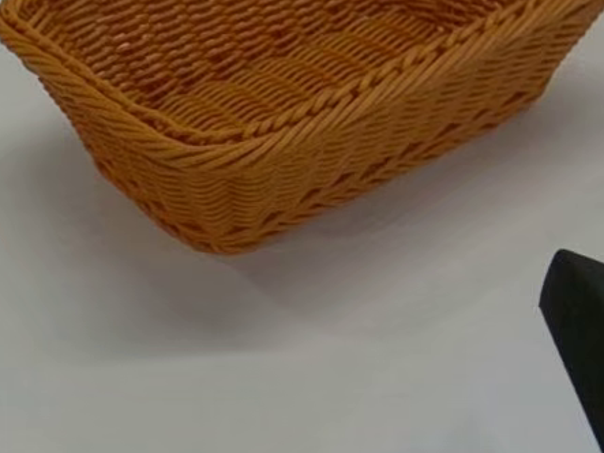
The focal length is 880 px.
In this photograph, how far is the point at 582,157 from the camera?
0.49 m

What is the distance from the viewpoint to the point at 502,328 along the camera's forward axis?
1.283 feet

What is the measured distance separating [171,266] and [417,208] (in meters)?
0.13

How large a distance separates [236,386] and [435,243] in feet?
0.42

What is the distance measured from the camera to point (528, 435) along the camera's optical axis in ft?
1.14

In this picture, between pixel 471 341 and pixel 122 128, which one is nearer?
pixel 122 128

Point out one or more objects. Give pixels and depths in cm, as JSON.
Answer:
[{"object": "orange basket", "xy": [326, 49], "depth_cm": 54.4}]

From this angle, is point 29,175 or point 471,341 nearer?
point 471,341

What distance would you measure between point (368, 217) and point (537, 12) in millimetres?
116

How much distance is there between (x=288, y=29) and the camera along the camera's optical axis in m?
0.55

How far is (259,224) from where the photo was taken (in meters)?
0.40

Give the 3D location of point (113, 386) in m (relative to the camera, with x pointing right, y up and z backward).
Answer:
(-0.078, -0.067, -0.356)

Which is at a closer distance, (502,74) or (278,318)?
(278,318)

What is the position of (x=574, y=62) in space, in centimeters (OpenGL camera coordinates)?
(15.6, 9.4, -56.1)

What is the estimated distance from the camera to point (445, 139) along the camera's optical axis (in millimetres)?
470

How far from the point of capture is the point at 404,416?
350 mm

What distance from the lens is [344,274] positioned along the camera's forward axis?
413 mm

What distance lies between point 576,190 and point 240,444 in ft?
0.74
